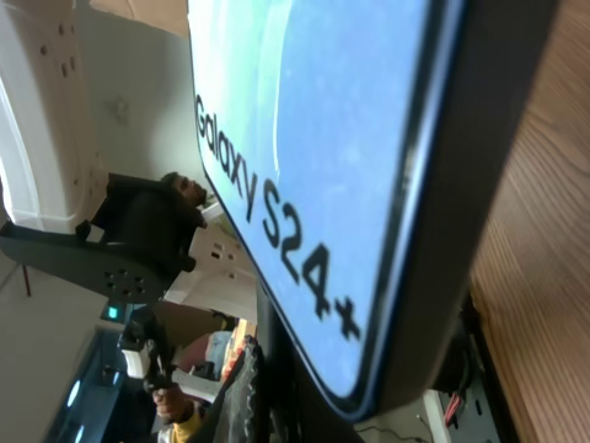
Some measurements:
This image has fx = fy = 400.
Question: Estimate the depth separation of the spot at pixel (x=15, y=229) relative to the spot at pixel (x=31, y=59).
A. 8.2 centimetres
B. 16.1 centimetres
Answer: A

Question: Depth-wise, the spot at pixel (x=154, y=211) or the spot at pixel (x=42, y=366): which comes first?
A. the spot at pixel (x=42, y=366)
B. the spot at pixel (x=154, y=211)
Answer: B

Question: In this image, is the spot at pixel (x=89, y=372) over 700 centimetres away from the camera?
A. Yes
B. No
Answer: B

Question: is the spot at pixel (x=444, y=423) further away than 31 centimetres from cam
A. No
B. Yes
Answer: B

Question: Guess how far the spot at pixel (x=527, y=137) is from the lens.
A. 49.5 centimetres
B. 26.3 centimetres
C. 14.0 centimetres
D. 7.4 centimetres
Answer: A

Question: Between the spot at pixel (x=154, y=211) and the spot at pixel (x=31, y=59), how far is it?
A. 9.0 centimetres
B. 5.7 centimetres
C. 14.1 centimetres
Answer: C

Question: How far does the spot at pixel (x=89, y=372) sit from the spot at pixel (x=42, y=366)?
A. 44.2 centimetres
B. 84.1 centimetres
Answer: A

